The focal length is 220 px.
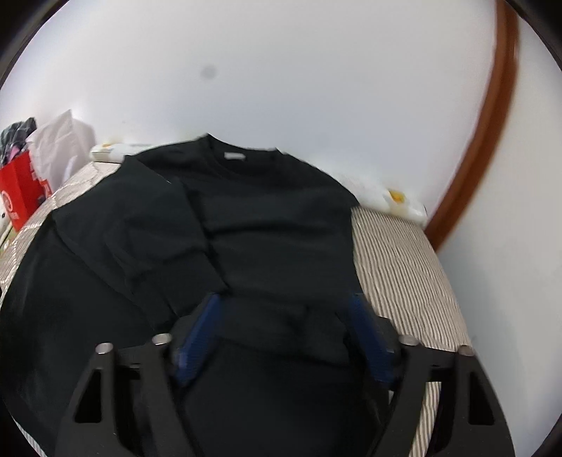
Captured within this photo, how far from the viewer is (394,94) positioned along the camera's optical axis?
304mm

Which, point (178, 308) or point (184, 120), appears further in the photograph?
point (184, 120)

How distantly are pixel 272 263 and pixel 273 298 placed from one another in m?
0.04

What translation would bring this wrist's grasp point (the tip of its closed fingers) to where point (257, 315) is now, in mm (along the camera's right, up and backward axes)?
(-25, -33, -64)

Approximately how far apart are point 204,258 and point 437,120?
511 mm

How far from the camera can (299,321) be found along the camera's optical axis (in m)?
0.20

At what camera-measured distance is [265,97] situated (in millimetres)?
334

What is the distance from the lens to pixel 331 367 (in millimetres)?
171

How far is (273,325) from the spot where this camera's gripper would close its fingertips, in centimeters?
7.5

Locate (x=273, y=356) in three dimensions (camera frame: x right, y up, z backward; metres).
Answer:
(-0.008, -0.103, -0.172)

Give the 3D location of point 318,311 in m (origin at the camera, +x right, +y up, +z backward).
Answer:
(0.035, -0.070, -0.203)

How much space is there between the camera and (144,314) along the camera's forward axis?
16.9cm

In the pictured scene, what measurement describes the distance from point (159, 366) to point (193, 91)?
44.4 cm

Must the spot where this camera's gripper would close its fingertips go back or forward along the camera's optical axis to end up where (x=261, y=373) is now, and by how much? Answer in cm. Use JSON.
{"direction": "forward", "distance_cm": 2.8}

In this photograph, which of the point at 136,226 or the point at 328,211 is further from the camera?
the point at 328,211

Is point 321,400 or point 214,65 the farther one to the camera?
point 214,65

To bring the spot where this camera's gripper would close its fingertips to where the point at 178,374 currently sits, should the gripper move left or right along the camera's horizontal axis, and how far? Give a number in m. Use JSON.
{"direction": "left", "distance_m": 0.038}

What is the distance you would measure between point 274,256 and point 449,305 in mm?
315

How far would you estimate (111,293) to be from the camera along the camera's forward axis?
17.0 centimetres

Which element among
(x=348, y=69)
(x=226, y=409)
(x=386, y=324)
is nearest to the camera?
(x=386, y=324)

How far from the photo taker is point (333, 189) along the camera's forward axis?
1.158 ft

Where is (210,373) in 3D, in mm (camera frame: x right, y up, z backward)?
(-59, -108, -145)

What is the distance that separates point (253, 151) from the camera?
0.38 metres

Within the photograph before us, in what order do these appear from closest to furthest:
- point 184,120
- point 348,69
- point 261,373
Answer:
point 261,373 < point 348,69 < point 184,120

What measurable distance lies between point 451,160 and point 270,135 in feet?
1.41

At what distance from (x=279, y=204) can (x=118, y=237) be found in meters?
0.23

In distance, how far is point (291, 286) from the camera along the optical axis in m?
0.22
